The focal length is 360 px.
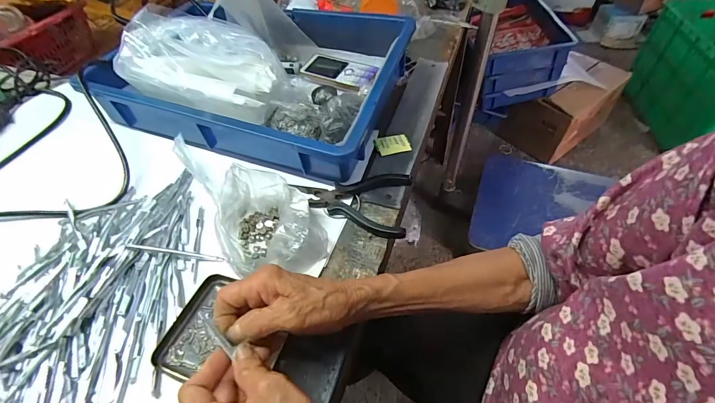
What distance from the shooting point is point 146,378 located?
0.321 meters

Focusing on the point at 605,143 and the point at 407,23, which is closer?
the point at 407,23

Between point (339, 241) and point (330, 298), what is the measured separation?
129mm

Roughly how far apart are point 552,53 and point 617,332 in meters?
1.099

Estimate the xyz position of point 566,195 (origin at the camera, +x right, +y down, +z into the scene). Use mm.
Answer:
(657, -19, 1135)

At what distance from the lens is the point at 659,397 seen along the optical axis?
197 millimetres

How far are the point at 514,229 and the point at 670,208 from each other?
889 mm

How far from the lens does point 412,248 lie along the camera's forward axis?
118.3cm

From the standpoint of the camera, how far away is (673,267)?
18.8cm

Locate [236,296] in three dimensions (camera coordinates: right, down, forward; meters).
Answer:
(-0.095, 0.074, 0.284)

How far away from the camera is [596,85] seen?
4.238ft

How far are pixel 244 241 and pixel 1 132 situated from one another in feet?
1.594

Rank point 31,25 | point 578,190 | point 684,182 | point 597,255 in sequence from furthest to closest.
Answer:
1. point 578,190
2. point 31,25
3. point 597,255
4. point 684,182

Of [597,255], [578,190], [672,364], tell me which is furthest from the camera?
[578,190]

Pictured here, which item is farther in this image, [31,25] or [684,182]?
[31,25]

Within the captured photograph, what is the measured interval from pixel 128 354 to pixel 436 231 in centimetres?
99.8

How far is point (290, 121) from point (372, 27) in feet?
0.724

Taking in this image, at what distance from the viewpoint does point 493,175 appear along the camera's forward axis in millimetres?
1139

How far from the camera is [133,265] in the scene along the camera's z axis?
0.386m

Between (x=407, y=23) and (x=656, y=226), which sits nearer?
(x=656, y=226)

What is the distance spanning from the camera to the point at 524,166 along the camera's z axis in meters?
1.206

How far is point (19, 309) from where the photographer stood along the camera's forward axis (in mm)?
354

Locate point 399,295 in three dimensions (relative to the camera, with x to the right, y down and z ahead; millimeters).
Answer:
(36, 81, 310)
